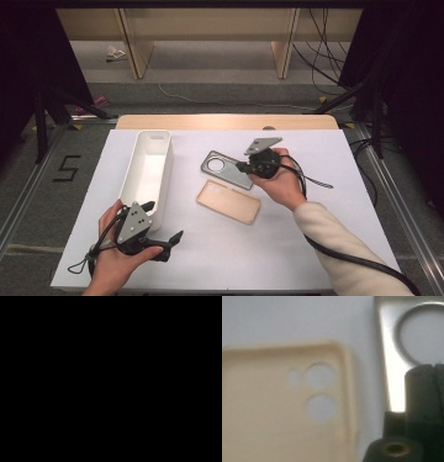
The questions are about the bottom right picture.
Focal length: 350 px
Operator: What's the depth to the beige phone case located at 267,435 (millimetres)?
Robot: 193 millimetres.
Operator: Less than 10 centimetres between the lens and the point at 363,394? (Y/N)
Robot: N.
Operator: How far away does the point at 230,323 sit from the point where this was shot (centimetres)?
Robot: 23.5 centimetres.
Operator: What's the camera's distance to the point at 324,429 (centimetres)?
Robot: 19.2 centimetres.
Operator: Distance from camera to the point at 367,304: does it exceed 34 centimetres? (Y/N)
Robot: N.
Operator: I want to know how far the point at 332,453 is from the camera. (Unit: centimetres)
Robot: 18.5 centimetres.
